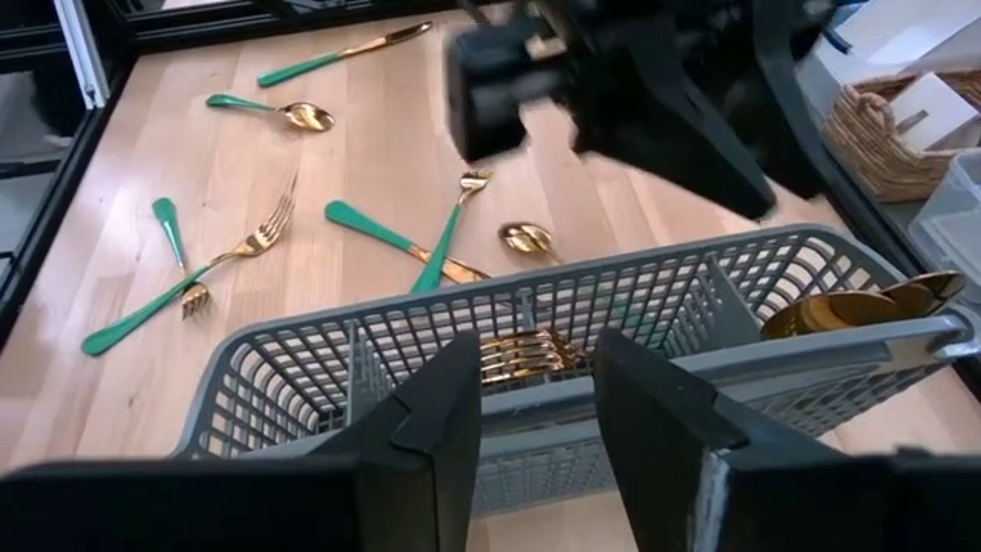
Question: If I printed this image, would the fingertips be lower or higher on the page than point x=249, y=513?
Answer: higher

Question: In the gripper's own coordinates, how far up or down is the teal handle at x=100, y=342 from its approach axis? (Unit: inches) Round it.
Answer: 5 in down

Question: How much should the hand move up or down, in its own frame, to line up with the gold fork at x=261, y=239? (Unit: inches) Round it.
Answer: 3 in down

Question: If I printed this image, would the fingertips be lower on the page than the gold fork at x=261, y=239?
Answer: yes

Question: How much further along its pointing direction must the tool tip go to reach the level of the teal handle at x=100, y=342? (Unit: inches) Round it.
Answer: 10 in

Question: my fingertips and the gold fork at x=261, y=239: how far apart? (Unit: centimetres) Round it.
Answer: 40 cm

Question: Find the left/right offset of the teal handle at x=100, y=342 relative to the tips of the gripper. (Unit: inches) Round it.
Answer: 13 in left

